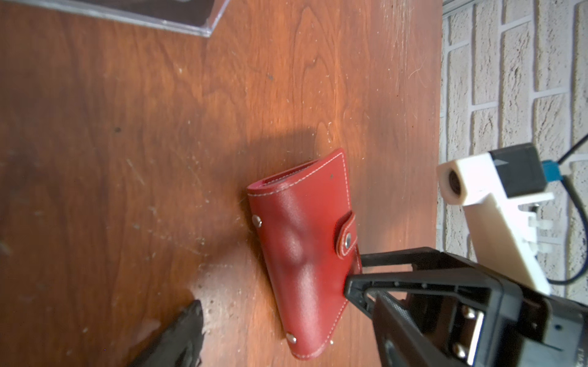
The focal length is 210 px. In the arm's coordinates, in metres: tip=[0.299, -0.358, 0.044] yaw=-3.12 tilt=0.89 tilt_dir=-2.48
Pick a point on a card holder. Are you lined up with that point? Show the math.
Card holder: pixel (302, 254)
Spot straight below the gripper: (248, 288)
Error right in the picture ~ 0.017 m
Error up in the picture ~ 0.019 m
Picture right, in the arm's axes = (cos(yaw), sin(yaw)) = (cos(-3.12), sin(-3.12)) = (-1.000, -0.022)
Picture up, in the arm's axes = (-sin(yaw), cos(yaw)) = (0.022, -1.000)
Move = error right * picture right + error up * picture up = 0.017 * (-1.000, -0.022) + 0.019 * (0.022, -1.000) = (-0.017, -0.019) m
New position = tip + move = (0.299, -0.358) + (-0.017, -0.019) = (0.282, -0.377) m
Length of the move = sqrt((-0.017)**2 + (-0.019)**2) = 0.025 m
Lined up (within 0.02 m)? 0.025 >= 0.02, so no
